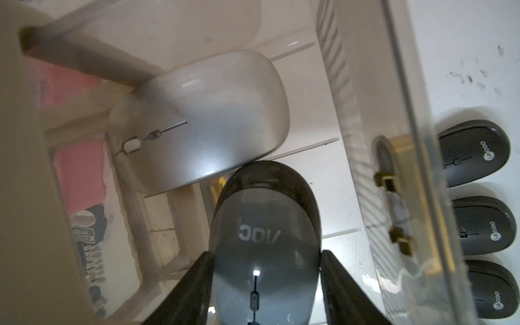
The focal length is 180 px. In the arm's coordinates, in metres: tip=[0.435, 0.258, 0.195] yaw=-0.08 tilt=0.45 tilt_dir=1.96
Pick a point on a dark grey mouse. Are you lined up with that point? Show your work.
Dark grey mouse: pixel (265, 241)
Spot straight below the gripper: (263, 263)
Gap right in the image ≈ 0.003 m
Gap up in the image ≈ 0.015 m
Image right, in the arm's axes = (cos(yaw), sin(yaw)) = (cos(-0.08), sin(-0.08)) = (0.997, -0.080)
Image up, in the arm's axes = (-sin(yaw), cos(yaw)) = (0.080, 0.997)
Move = gap right × image right + gap up × image up = 0.003 × (0.997, -0.080) + 0.015 × (0.080, 0.997) = (0.004, 0.015) m
New position = tip + move = (0.435, 0.258) + (0.004, 0.015) = (0.439, 0.273) m
Distance to move = √(0.004² + 0.015²) = 0.016 m
Lined up (within 0.02 m)? 0.016 < 0.02, so yes
